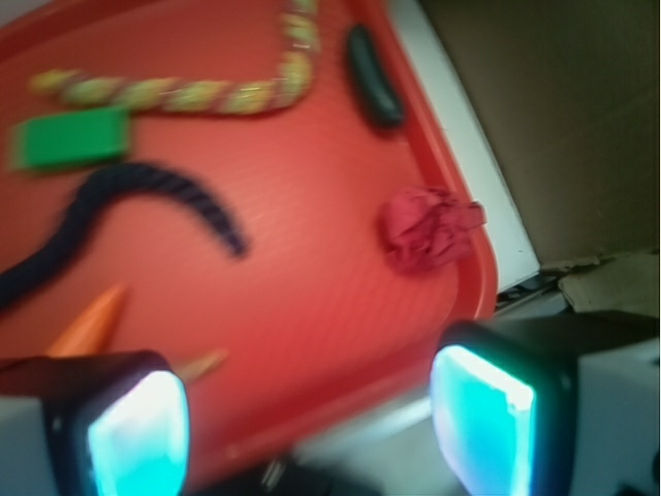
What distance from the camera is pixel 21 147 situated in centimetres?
18.2

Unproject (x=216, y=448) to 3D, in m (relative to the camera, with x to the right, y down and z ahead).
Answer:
(-0.051, 0.103, 0.174)

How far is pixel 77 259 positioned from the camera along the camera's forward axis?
0.615 ft

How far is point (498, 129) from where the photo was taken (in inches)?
8.57

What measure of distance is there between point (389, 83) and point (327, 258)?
0.380 ft

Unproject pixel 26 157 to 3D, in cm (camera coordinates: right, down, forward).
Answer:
(-16.5, -5.5, 18.1)

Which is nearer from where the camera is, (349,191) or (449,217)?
(449,217)

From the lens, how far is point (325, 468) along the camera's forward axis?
7.10 inches

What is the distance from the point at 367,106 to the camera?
0.213 m

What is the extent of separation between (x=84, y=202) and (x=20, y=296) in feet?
0.210

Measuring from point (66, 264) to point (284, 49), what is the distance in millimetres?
187

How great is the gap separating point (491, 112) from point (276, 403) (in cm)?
22.7

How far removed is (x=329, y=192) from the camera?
210 mm

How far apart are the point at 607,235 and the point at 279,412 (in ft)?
0.657

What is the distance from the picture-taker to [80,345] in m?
0.166

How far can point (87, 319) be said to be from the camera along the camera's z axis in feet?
0.560

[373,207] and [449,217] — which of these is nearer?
[449,217]

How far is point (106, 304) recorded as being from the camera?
0.176 metres

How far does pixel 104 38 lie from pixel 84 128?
70 mm

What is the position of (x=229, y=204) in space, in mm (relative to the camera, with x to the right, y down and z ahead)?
(-50, -29, 202)
